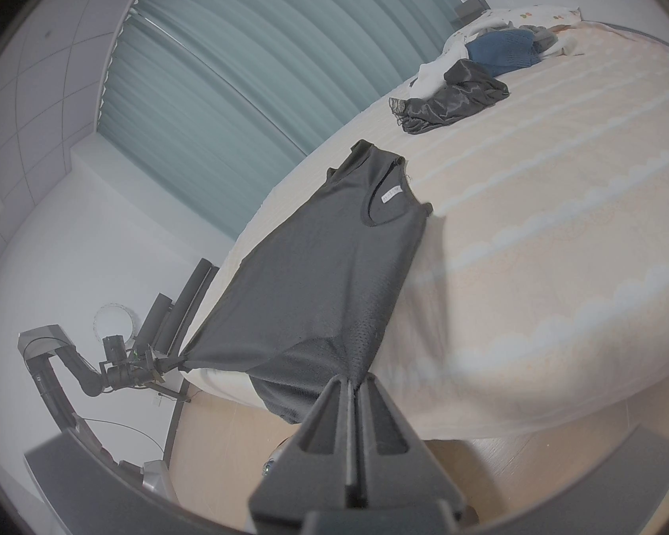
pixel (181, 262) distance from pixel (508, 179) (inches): 108.9
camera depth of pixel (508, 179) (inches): 5.9
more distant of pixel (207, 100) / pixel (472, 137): pixel (207, 100)
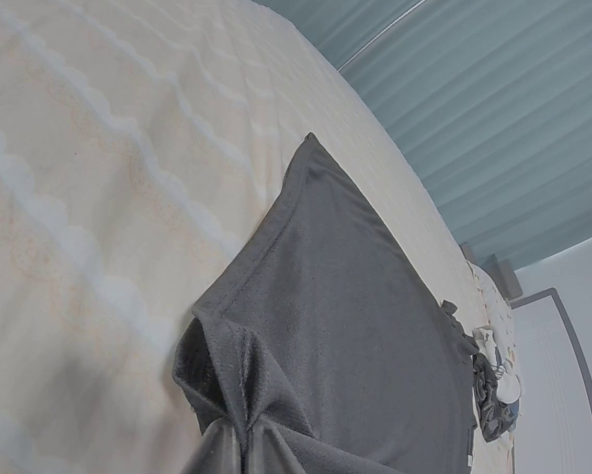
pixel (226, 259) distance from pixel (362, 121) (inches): 31.7
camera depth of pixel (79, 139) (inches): 4.8
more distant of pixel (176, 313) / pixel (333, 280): pixel (333, 280)
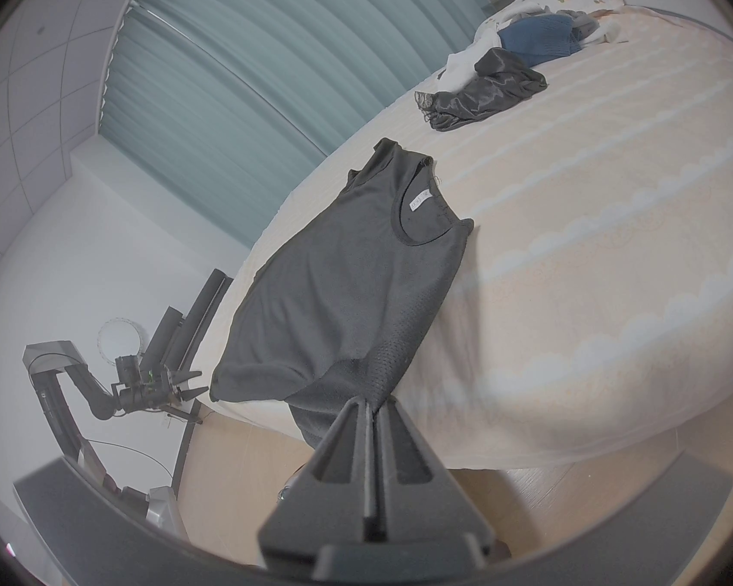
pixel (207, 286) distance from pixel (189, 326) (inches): 18.2
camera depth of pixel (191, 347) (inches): 71.4
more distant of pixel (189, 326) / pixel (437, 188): pixel (189, 326)
